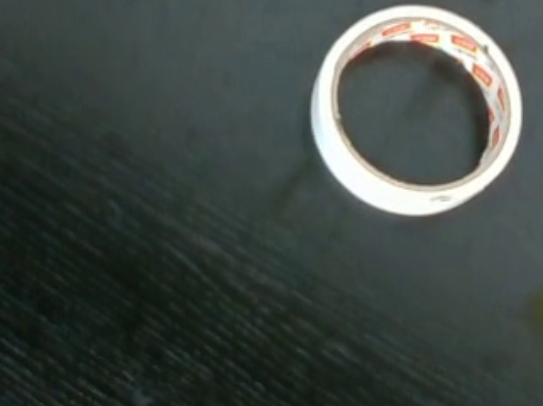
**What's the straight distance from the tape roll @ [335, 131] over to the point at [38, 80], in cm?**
13.2 centimeters

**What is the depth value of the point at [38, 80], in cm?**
45.0 centimeters

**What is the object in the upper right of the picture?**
It is a roll of white tape.

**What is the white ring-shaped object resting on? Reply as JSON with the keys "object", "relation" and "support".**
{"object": "white ring-shaped object", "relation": "on", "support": "dark surface"}

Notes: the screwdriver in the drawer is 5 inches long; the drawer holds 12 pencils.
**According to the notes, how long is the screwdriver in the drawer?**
The screwdriver in the drawer is 5 inches long.

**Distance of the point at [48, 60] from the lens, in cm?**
45.4 centimeters

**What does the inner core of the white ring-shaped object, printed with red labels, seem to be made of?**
It seems to be made of cardboard or thick paper.

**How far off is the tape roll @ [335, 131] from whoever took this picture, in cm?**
45.1 centimeters

